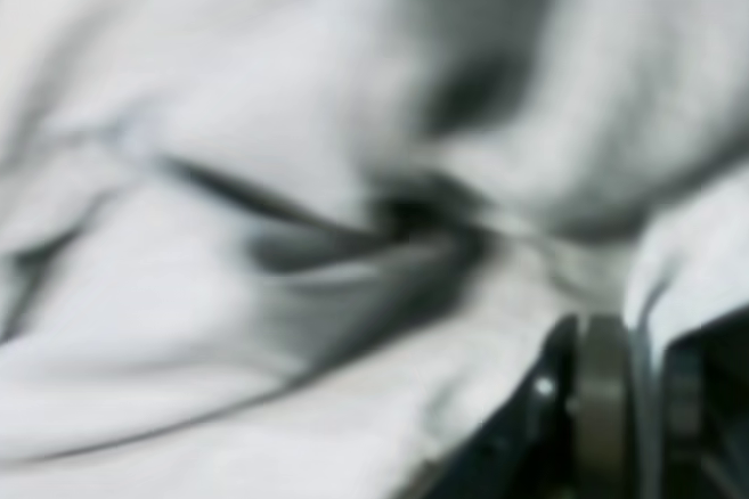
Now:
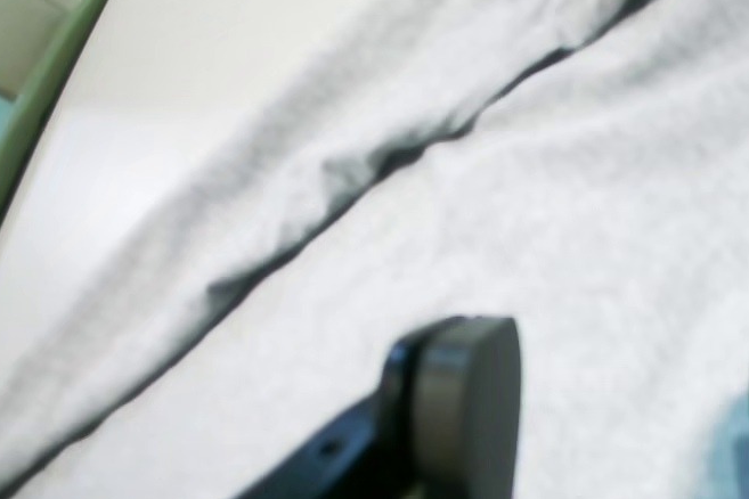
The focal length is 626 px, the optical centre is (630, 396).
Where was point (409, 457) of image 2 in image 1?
on the gripper
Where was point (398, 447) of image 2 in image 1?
on the gripper
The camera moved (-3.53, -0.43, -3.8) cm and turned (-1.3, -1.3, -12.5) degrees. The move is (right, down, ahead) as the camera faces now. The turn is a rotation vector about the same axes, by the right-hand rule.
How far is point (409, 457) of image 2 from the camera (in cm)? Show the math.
Same point in image 1: it moves with the camera, so can't triangulate
Estimated depth: about 8.4 cm
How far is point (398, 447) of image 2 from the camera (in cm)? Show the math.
Same point in image 1: it moves with the camera, so can't triangulate
Estimated depth: about 8.3 cm
